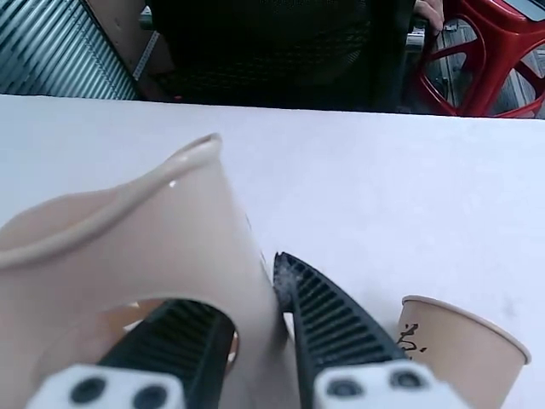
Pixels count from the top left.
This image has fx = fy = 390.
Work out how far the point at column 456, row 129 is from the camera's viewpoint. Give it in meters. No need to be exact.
approx. 0.40m
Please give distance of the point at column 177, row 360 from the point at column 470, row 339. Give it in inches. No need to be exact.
approx. 7in
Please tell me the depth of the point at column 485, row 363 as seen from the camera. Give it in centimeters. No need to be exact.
approx. 21cm
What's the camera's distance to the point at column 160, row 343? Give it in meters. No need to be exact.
approx. 0.09m
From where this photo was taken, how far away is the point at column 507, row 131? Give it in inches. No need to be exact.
approx. 15in
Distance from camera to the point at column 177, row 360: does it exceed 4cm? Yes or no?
yes
